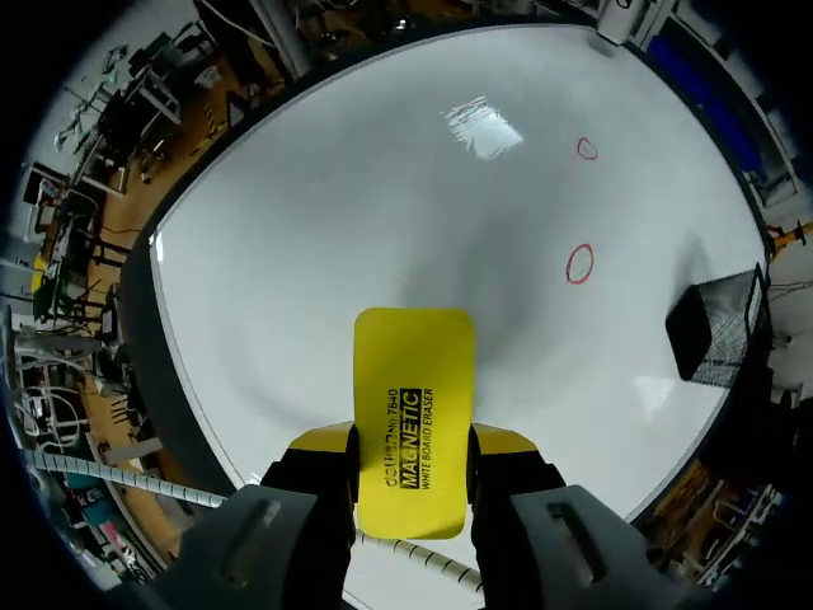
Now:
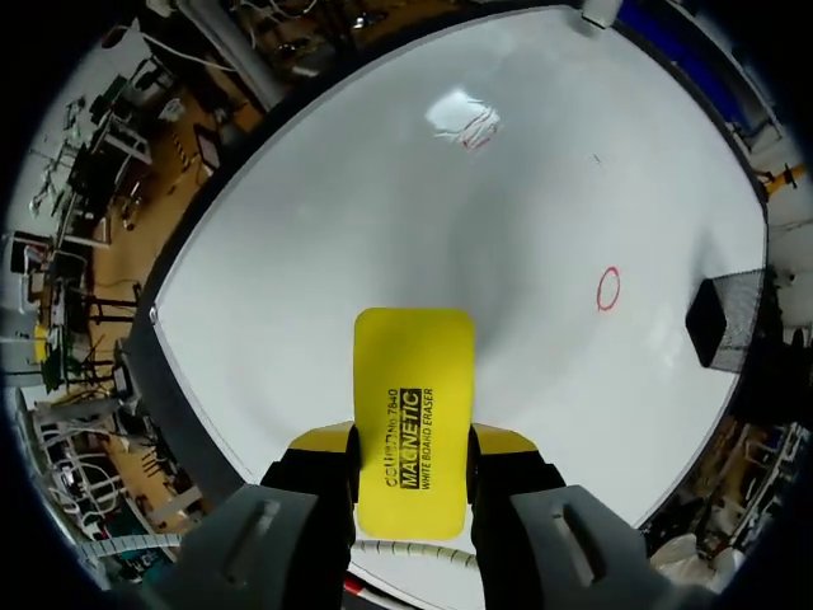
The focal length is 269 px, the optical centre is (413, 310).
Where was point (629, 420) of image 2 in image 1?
[594, 412]
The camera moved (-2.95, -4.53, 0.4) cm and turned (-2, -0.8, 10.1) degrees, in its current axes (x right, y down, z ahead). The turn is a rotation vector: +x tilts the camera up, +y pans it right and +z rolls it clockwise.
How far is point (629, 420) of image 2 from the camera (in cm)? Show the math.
Match in image 1: (594, 412)
Lens distortion: too large to triangulate
Depth by eye: about 15.7 cm
